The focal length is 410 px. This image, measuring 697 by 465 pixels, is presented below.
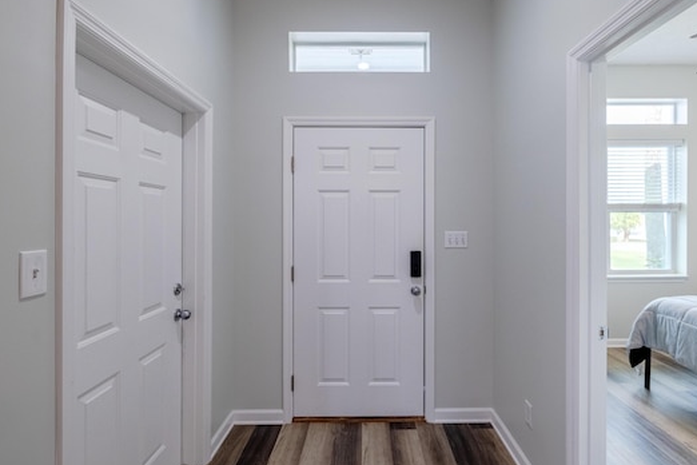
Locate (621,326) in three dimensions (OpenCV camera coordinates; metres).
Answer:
(2.81, 0.96, 4.10)

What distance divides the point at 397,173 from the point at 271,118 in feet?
2.85

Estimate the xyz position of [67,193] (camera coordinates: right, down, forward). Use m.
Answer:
(-0.76, -0.11, 1.17)

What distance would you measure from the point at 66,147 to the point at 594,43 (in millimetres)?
1705

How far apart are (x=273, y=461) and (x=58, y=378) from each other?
1.40 meters

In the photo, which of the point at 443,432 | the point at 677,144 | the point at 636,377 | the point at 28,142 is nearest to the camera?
the point at 28,142

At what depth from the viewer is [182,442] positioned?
2177 millimetres

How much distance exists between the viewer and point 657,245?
4152 mm

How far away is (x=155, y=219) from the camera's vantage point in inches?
73.2

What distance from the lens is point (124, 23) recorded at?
1.45 m

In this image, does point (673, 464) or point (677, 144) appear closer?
point (673, 464)

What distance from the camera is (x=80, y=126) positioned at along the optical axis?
136 cm

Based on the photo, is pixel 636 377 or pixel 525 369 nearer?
pixel 525 369

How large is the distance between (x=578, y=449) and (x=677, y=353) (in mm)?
1881

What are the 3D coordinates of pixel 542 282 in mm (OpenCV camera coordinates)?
(902, 231, 1866)

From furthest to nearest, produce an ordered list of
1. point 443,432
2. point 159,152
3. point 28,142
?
point 443,432 > point 159,152 > point 28,142

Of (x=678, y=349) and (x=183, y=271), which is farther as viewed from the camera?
(x=678, y=349)

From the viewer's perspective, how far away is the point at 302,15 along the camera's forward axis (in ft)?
8.54

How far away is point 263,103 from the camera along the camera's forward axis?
264cm

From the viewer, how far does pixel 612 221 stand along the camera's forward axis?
4.15 meters

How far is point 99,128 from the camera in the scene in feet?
4.77

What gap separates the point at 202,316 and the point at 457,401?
1.65m

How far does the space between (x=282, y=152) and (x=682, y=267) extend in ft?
13.9
